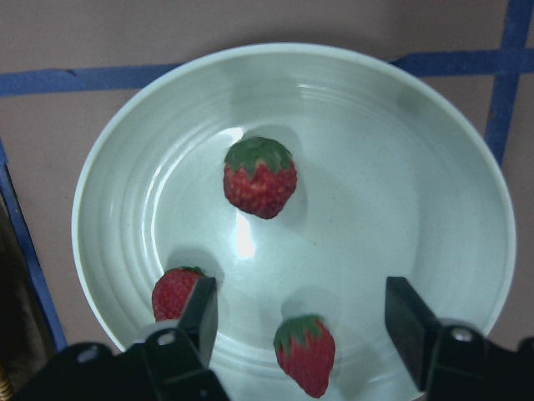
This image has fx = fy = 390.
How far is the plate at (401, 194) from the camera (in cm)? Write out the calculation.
Real size: about 18.5 cm
Edge pixels: (73, 222), (513, 222)
Apparent size = 513 - 73 = 440 px
Depth = focal length * real size / apparent size = 390 * 18.5 / 440 = 16.4 cm
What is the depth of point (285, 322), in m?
0.210
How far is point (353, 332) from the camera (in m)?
0.210
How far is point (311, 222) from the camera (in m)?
0.187
